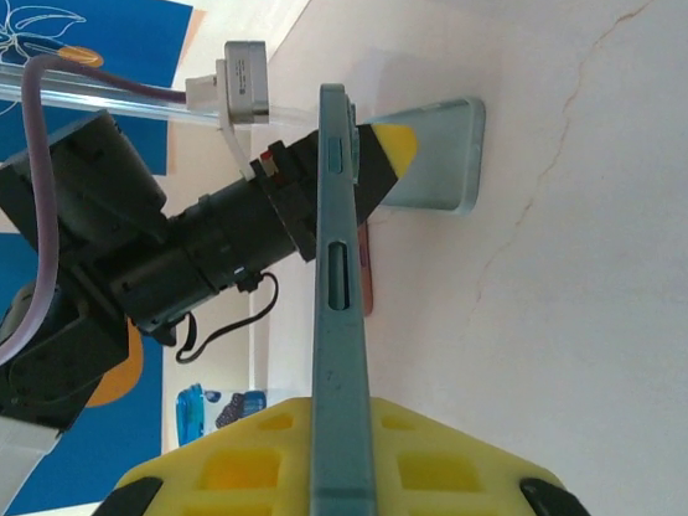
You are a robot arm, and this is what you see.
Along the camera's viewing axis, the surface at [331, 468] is 6.2cm out.
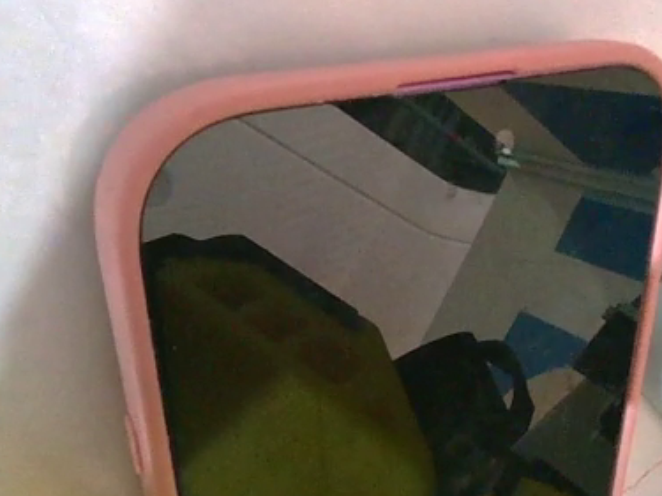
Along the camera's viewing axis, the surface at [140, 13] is 6.6cm out.
